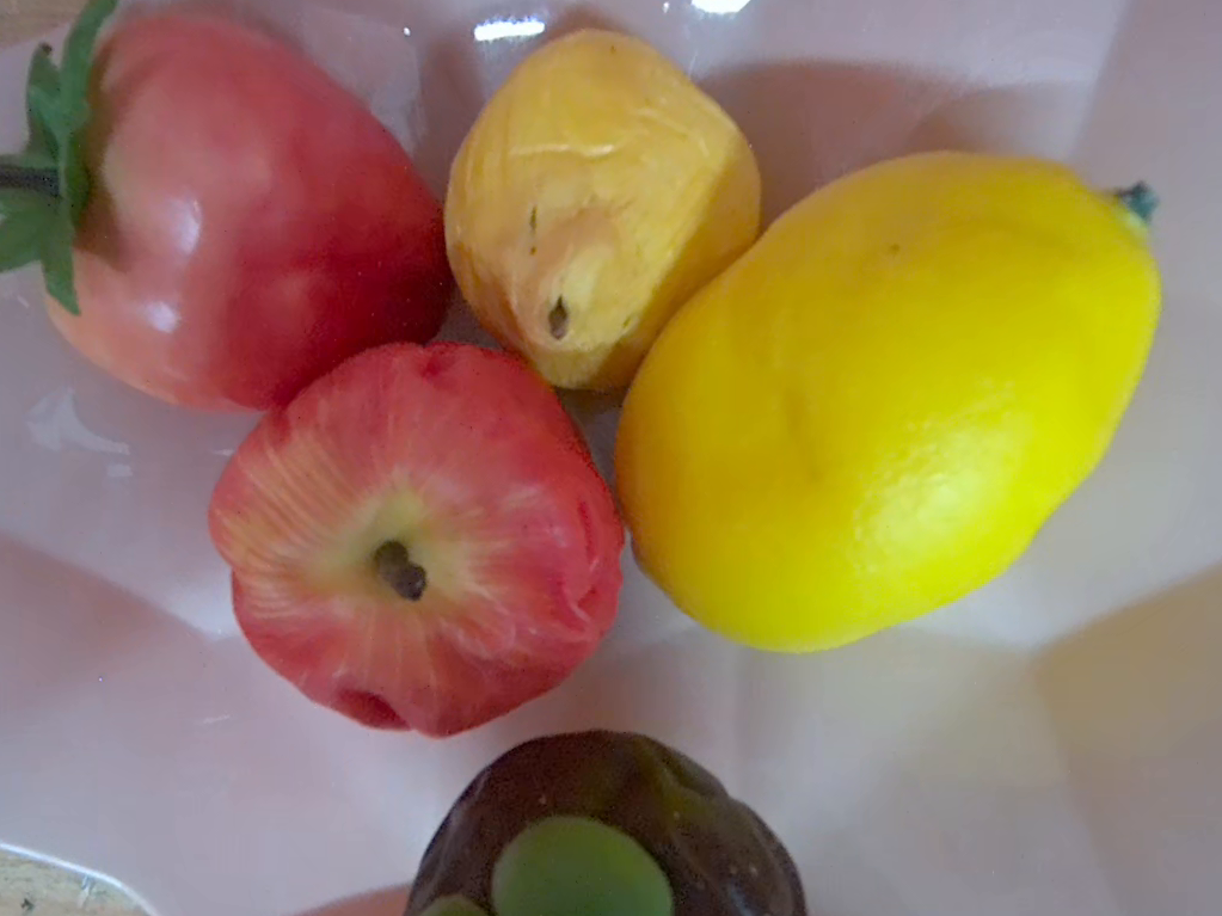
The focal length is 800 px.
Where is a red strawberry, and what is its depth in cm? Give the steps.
Pixel: (253, 214)
Edge pixels: (100, 366), (314, 64)
Apparent size = sqrt((314 - 100)^2 + (366 - 64)^2) = 370 px
True size ≈ 5.7 cm
Distance = focal length * true size / apparent size = 800 * 5.7 / 370 = 12.3 cm
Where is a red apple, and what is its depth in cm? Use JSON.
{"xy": [413, 535], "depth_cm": 11.9}
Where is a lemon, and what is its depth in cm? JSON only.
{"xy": [884, 415], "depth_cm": 10.8}
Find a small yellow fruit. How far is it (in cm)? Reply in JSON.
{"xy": [597, 203], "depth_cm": 12.7}
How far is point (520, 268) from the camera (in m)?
0.129
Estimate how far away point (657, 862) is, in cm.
10.5
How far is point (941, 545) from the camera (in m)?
0.113
